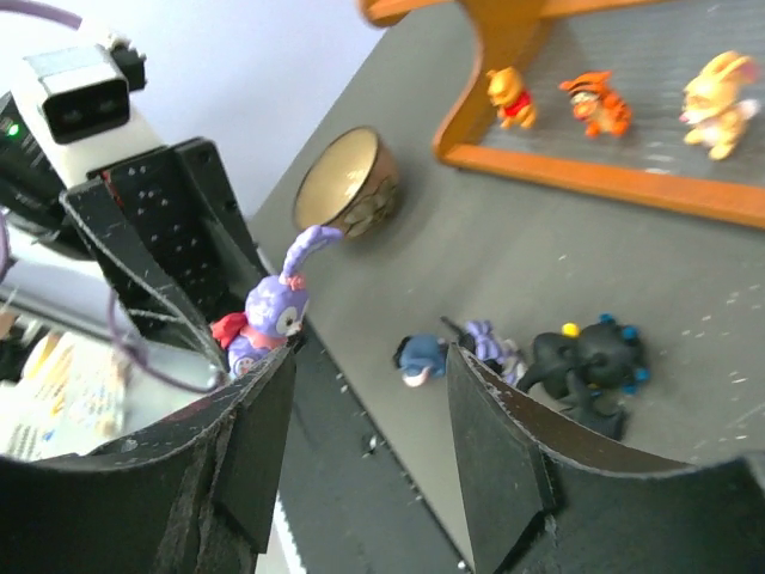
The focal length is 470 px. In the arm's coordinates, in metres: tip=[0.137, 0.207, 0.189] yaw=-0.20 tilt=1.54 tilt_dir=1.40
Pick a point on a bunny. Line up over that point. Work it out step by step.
Bunny: pixel (251, 334)
Going straight down, the gripper lands at: (592, 477)
Error right in the picture: about -0.096 m
Error up in the picture: about 0.054 m
Picture right, in the arm's axes = (cos(yaw), sin(yaw)) = (cos(-0.20), sin(-0.20)) = (0.980, -0.199)
Picture up, in the arm's axes = (-sin(yaw), cos(yaw)) = (0.199, 0.980)
Move = error right * picture right + error up * picture up = -0.096 * (0.980, -0.199) + 0.054 * (0.199, 0.980) = (-0.083, 0.072) m
New position = tip + move = (0.137, 0.207) + (-0.083, 0.072) = (0.054, 0.279) m
Length of the move = sqrt((-0.083)^2 + 0.072^2) = 0.110 m
Already lined up (within 0.02 m)? 0.110 >= 0.02, so no
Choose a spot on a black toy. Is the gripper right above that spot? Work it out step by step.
Black toy: pixel (577, 364)
Going straight down, the gripper lands at: (592, 477)
Error right in the picture: about 0.018 m, ignoring height (the point only appears left of the landing spot because of the viewpoint)
Error up in the picture: about 0.052 m
Picture right, in the arm's axes = (cos(yaw), sin(yaw)) = (cos(-0.20), sin(-0.20)) = (0.980, -0.199)
Picture up, in the arm's axes = (-sin(yaw), cos(yaw)) = (0.199, 0.980)
Move = error right * picture right + error up * picture up = 0.018 * (0.980, -0.199) + 0.052 * (0.199, 0.980) = (0.028, 0.047) m
New position = tip + move = (0.137, 0.207) + (0.028, 0.047) = (0.165, 0.254) m
Length of the move = sqrt(0.028^2 + 0.047^2) = 0.055 m
Lined up (within 0.02 m)? 0.055 >= 0.02, so no
